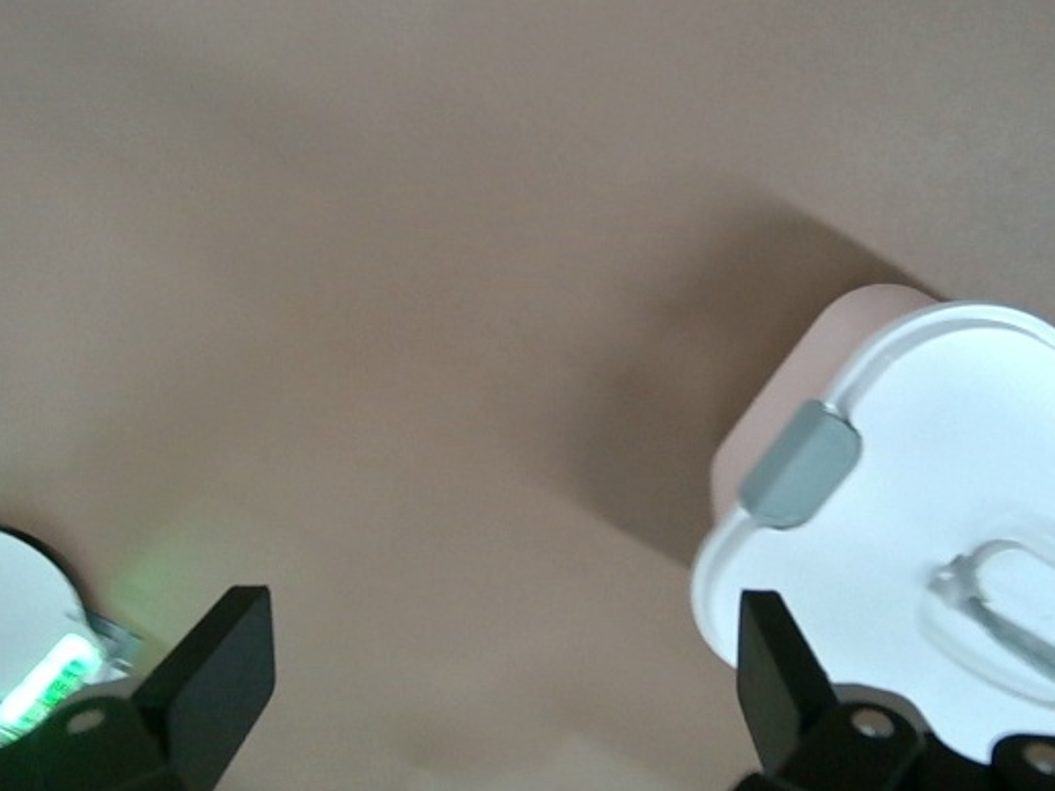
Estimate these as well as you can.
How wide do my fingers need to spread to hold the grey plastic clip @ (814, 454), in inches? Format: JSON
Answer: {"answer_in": 1.4}
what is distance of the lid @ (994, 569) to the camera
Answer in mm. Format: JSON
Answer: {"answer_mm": 399}
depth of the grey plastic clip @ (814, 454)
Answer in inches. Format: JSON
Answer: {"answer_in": 14.7}
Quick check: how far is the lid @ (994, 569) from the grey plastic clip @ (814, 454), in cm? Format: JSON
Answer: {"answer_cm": 12.1}
